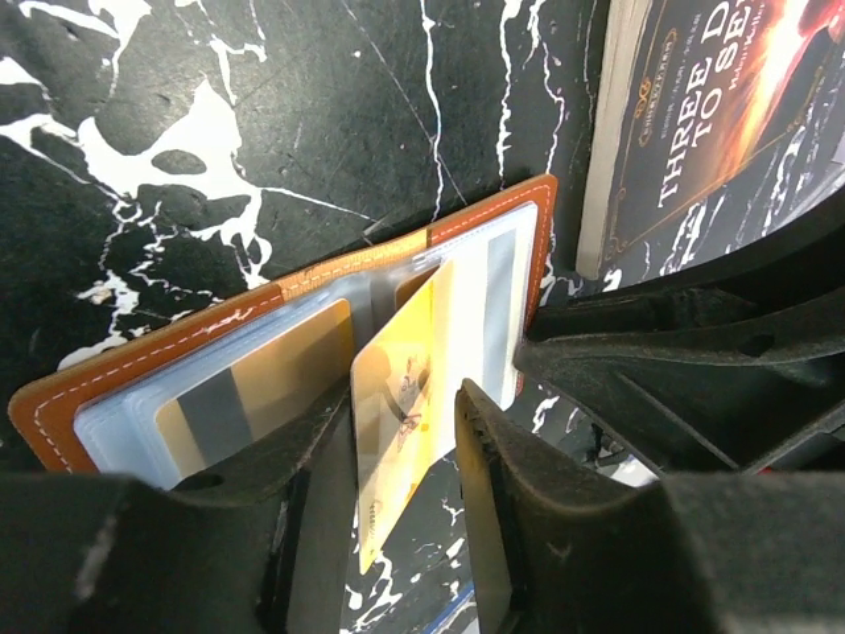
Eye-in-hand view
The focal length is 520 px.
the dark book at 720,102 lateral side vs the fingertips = right
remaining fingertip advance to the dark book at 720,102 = 13cm
